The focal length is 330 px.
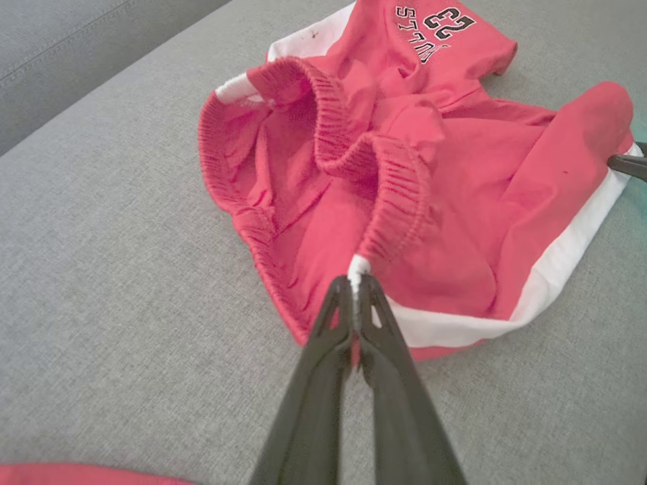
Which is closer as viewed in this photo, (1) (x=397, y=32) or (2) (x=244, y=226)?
(2) (x=244, y=226)

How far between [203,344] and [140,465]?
58mm

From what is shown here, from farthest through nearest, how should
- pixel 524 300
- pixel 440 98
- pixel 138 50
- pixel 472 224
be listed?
pixel 138 50
pixel 440 98
pixel 472 224
pixel 524 300

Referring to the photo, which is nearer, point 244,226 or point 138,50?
point 244,226

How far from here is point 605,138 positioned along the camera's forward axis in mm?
213

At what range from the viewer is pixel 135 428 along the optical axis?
0.503ft

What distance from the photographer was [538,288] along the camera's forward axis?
16.9cm

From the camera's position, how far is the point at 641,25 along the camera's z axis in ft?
1.11

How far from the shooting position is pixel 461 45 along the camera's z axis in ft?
0.82

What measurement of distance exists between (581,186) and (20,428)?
33.4 cm

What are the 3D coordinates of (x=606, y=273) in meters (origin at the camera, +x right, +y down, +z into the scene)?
(0.175, 0.019, 0.185)

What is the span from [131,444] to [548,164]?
27.5 centimetres

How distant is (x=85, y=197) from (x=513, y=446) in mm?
288

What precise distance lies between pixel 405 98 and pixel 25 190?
26.5cm

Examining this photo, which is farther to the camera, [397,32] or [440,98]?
[397,32]

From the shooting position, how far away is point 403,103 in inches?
8.54

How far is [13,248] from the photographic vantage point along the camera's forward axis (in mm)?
211

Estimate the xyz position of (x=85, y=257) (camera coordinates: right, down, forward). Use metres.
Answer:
(-0.138, 0.009, 0.201)

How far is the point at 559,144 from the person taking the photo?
0.659ft

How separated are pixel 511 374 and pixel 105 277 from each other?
0.23 metres

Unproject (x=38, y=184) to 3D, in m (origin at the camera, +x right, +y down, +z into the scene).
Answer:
(-0.195, -0.039, 0.238)

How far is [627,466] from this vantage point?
14.0 centimetres

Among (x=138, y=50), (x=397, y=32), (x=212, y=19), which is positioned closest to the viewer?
(x=397, y=32)
